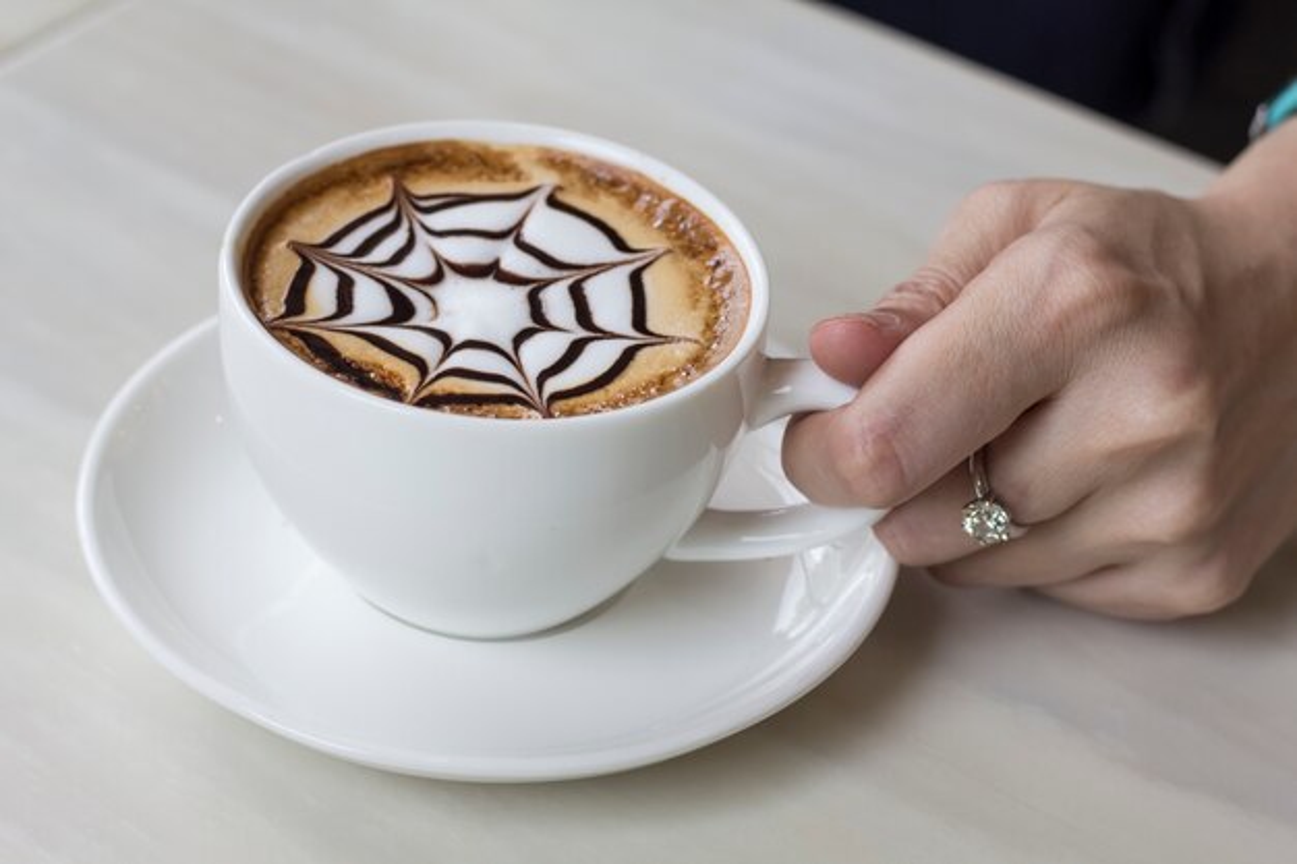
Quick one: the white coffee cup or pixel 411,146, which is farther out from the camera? pixel 411,146
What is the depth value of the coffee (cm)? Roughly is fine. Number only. 46
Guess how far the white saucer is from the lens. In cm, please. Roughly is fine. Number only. 45
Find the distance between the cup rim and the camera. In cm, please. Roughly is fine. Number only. 50
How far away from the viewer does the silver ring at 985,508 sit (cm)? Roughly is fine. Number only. 48
